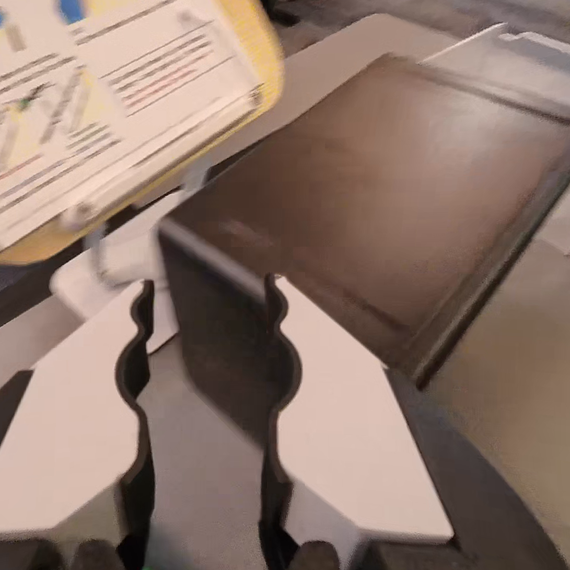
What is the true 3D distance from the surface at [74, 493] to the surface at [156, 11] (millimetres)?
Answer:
396 millimetres.
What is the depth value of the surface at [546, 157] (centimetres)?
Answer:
29 centimetres.
